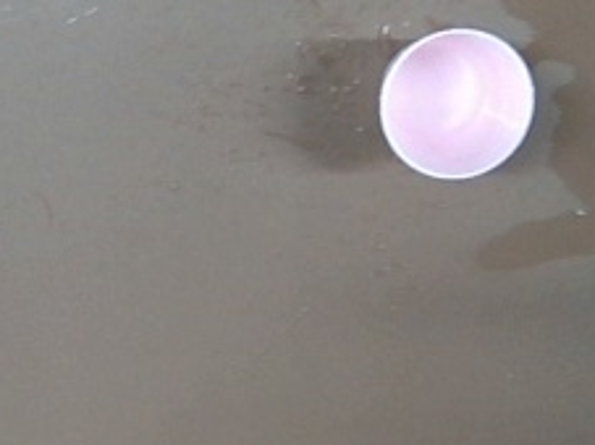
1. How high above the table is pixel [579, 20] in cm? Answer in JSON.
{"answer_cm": 0.0}
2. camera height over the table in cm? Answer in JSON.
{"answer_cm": 60.9}
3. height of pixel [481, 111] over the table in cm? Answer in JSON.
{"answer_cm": 4.9}
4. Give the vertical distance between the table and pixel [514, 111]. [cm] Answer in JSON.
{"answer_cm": 7.3}
